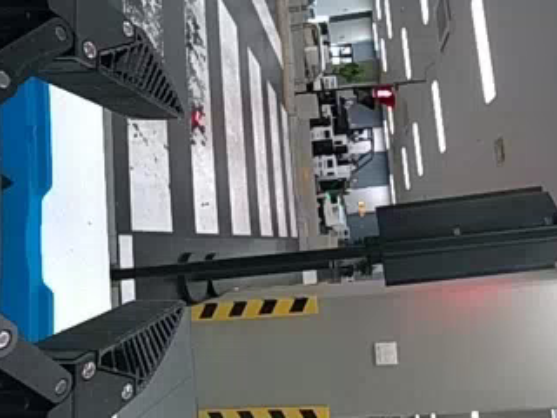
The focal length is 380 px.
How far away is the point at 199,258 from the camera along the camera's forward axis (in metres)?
2.65

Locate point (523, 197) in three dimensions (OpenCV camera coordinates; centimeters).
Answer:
(99.4, -4.6, 144.0)

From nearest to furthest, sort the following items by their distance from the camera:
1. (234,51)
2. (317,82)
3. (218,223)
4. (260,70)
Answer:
(218,223) → (234,51) → (260,70) → (317,82)

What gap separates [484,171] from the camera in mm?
4053

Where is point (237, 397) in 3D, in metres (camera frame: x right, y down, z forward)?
(-0.243, 1.148, 2.321)

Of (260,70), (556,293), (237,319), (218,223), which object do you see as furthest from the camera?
(260,70)

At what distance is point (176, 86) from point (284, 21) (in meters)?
4.91

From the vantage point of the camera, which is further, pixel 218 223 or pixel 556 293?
pixel 218 223

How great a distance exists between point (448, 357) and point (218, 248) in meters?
1.81

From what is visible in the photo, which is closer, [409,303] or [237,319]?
[409,303]

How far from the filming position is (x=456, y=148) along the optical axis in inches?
195.80

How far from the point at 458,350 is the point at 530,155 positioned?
2.00 metres

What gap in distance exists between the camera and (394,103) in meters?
6.62

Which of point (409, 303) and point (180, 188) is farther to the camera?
point (180, 188)

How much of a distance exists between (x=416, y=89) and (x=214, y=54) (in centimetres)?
443.4

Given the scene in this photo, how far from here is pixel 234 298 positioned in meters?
2.51

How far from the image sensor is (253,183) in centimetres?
422.7

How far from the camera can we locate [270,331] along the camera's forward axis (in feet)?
7.56

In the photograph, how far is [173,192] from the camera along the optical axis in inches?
93.98

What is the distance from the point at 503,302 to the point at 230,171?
2.43 m

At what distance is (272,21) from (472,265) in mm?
6070

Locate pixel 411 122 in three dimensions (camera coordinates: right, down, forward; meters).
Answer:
(2.450, -1.586, 6.727)

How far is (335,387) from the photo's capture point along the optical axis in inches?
85.43
